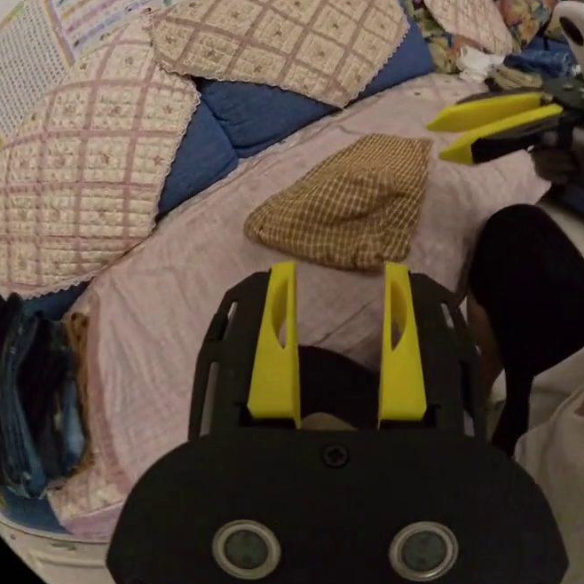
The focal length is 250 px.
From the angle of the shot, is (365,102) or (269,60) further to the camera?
(365,102)

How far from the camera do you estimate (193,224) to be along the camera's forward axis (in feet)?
2.789

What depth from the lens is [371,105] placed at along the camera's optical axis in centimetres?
92.1

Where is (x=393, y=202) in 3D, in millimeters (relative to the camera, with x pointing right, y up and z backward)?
(257, 227, -573)

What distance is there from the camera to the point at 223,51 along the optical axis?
0.696 m

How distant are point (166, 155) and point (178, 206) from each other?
0.224m

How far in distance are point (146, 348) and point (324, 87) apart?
1.188 m

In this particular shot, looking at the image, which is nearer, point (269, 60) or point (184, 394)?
point (184, 394)

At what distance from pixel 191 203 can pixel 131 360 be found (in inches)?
24.46

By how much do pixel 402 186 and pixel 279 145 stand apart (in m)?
0.656

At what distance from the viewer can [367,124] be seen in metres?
0.837

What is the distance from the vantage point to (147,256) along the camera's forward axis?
852 millimetres

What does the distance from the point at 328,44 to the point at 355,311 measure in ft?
3.774

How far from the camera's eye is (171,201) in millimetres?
930

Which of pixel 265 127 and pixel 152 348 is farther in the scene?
pixel 265 127

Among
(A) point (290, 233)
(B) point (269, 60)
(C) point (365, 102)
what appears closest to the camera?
(A) point (290, 233)

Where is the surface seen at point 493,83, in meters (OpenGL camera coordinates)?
(1.033, 1.108, -0.725)

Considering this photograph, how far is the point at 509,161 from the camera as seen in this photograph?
0.533m

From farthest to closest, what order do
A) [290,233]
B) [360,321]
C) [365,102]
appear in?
[365,102]
[290,233]
[360,321]

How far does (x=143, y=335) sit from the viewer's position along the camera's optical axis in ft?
2.216

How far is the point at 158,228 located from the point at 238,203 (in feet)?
1.261

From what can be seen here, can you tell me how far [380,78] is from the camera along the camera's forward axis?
888 mm

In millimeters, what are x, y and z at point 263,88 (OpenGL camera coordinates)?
(-155, 811, -803)
